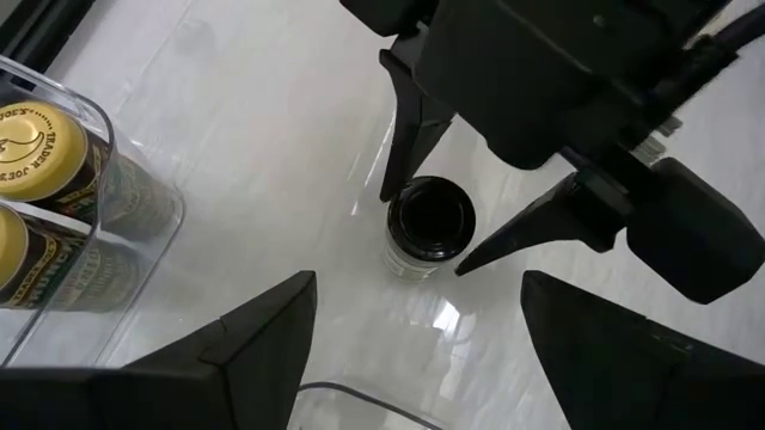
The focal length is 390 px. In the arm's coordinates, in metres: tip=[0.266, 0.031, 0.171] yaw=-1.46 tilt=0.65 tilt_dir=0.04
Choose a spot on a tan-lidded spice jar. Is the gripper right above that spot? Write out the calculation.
Tan-lidded spice jar: at (41, 246)
Where the gripper would land: (387, 318)
Gap right in the picture ≈ -0.176 m
Gap up in the picture ≈ 0.029 m
Picture right, in the arm's axes = (cos(yaw), sin(yaw)) = (cos(-1.46), sin(-1.46)) = (0.111, -0.994)
Picture up, in the arm's axes = (-sin(yaw), cos(yaw)) = (0.994, 0.111)
Move = gap right * picture right + gap up * picture up = -0.176 * (0.111, -0.994) + 0.029 * (0.994, 0.111) = (0.009, 0.178) m
New position = tip + move = (0.266, 0.031) + (0.009, 0.178) = (0.275, 0.209) m
Distance to move = sqrt(0.009^2 + 0.178^2) = 0.178 m
Lined up (within 0.02 m)? 0.178 >= 0.02, so no
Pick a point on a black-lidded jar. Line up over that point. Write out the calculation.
Black-lidded jar: at (432, 213)
Where the gripper would land: (387, 318)
Gap right in the picture ≈ 0.017 m
Gap up in the picture ≈ 0.046 m
Picture right, in the arm's axes = (cos(yaw), sin(yaw)) = (cos(-1.46), sin(-1.46)) = (0.111, -0.994)
Picture up, in the arm's axes = (-sin(yaw), cos(yaw)) = (0.994, 0.111)
Move = gap right * picture right + gap up * picture up = 0.017 * (0.111, -0.994) + 0.046 * (0.994, 0.111) = (0.048, -0.012) m
New position = tip + move = (0.266, 0.031) + (0.048, -0.012) = (0.314, 0.019) m
Distance to move = sqrt(0.048^2 + (-0.012)^2) = 0.049 m
Lined up before the move (within 0.02 m)? 0.049 >= 0.02, so no
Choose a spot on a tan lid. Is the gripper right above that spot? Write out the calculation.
Tan lid: at (43, 148)
Where the gripper would land: (387, 318)
Gap right in the picture ≈ -0.170 m
Gap up in the picture ≈ 0.071 m
Picture right, in the arm's axes = (cos(yaw), sin(yaw)) = (cos(-1.46), sin(-1.46)) = (0.111, -0.994)
Picture up, in the arm's axes = (-sin(yaw), cos(yaw)) = (0.994, 0.111)
Move = gap right * picture right + gap up * picture up = -0.170 * (0.111, -0.994) + 0.071 * (0.994, 0.111) = (0.052, 0.177) m
New position = tip + move = (0.266, 0.031) + (0.052, 0.177) = (0.318, 0.208) m
Distance to move = sqrt(0.052^2 + 0.177^2) = 0.184 m
Lined up (within 0.02 m)? 0.184 >= 0.02, so no
